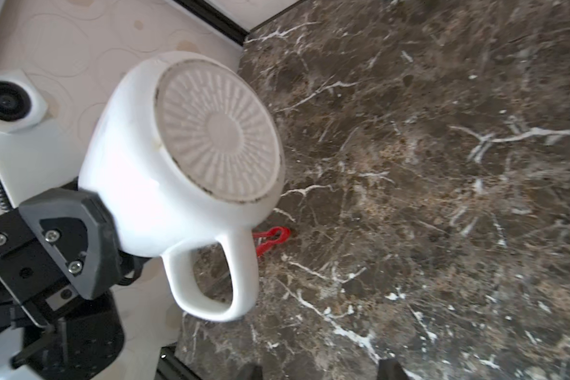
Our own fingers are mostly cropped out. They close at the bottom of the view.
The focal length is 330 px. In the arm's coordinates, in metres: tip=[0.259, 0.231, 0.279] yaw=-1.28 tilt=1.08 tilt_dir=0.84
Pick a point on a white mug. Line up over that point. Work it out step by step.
White mug: pixel (183, 167)
Where the gripper would land: (537, 345)
Error right in the image ≈ -0.059 m
Error up in the image ≈ 0.076 m
Image right, in the arm's axes = (cos(yaw), sin(yaw)) = (cos(-1.28), sin(-1.28)) = (0.287, -0.958)
Image up, in the arm's axes = (-sin(yaw), cos(yaw)) = (0.958, 0.287)
Move = error right × image right + error up × image up = -0.059 × (0.287, -0.958) + 0.076 × (0.958, 0.287) = (0.056, 0.078) m
Target = tip + move = (0.259, 0.231) + (0.056, 0.078) = (0.315, 0.309) m
Distance to move = √(0.056² + 0.078²) = 0.096 m
Lined up already (within 0.02 m)? 0.096 ≥ 0.02, so no
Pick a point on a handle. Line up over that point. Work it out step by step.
Handle: pixel (235, 242)
Where the gripper would land: (537, 345)
Error right in the image ≈ -0.063 m
Error up in the image ≈ 0.050 m
Image right, in the arm's axes = (cos(yaw), sin(yaw)) = (cos(-1.28), sin(-1.28)) = (0.287, -0.958)
Image up, in the arm's axes = (-sin(yaw), cos(yaw)) = (0.958, 0.287)
Move = error right × image right + error up × image up = -0.063 × (0.287, -0.958) + 0.050 × (0.958, 0.287) = (0.030, 0.075) m
Target = tip + move = (0.259, 0.231) + (0.030, 0.075) = (0.289, 0.306) m
Distance to move = √(0.030² + 0.075²) = 0.081 m
Lined up already (within 0.02 m)? 0.081 ≥ 0.02, so no
